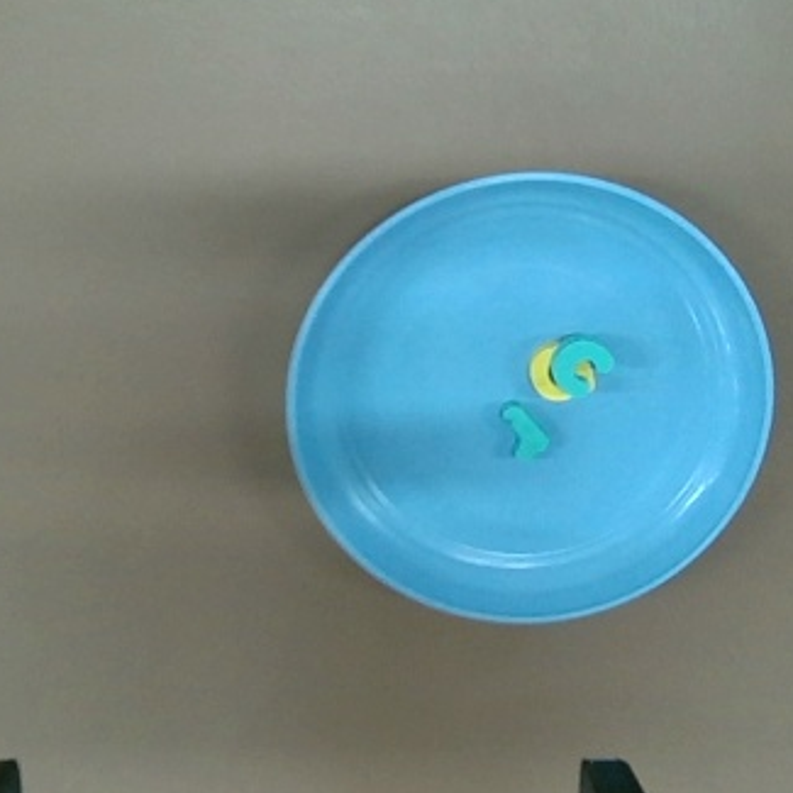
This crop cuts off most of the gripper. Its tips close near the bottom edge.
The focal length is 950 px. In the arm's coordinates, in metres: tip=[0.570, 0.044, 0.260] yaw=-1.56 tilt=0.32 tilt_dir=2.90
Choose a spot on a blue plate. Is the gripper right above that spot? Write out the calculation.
Blue plate: pixel (423, 333)
Spot straight below the gripper: (387, 334)
Gap right in the image ≈ 0.015 m
Gap up in the image ≈ 0.000 m
Image right, in the arm's axes = (cos(yaw), sin(yaw)) = (cos(-1.56), sin(-1.56)) = (0.011, -1.000)
Image up, in the arm's axes = (-sin(yaw), cos(yaw)) = (1.000, 0.011)
Move = gap right · image right + gap up · image up = 0.015 · (0.011, -1.000) + 0.000 · (1.000, 0.011) = (0.000, -0.015) m
New position = tip + move = (0.570, 0.044) + (0.000, -0.015) = (0.570, 0.029) m
Distance to move = √(0.000² + (-0.015)²) = 0.015 m
Lined up (within 0.02 m)? 0.015 < 0.02, so yes
